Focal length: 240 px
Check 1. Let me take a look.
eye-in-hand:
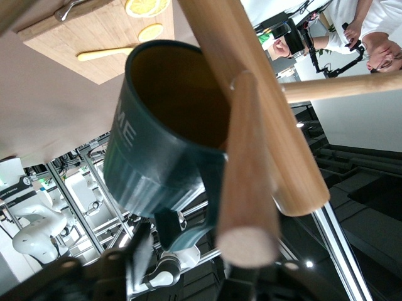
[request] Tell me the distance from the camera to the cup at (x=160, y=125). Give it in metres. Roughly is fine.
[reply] 0.11
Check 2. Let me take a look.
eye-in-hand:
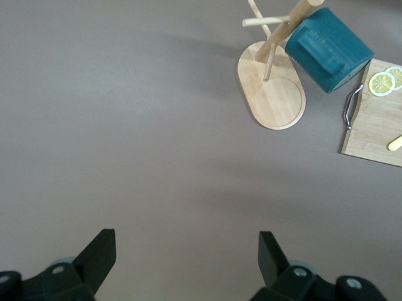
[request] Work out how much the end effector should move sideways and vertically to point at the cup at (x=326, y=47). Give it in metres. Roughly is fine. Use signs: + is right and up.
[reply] [+0.18, +0.19]
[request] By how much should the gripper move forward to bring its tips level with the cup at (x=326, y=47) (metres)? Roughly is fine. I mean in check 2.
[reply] 0.18
